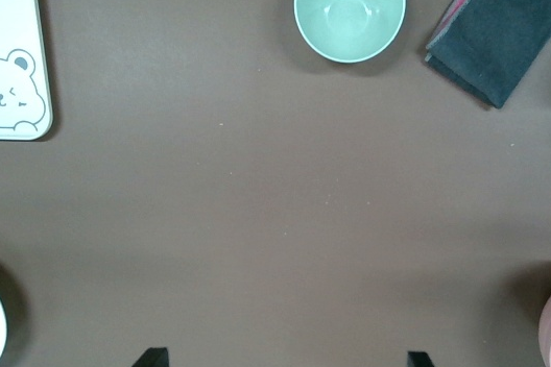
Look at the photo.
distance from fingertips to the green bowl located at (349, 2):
44.2 cm
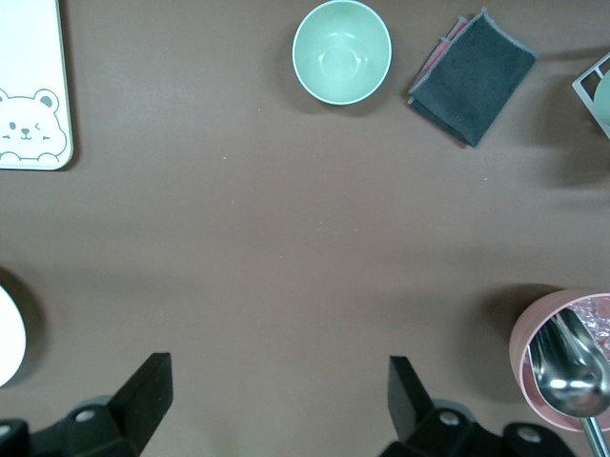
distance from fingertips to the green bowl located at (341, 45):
44.7 cm
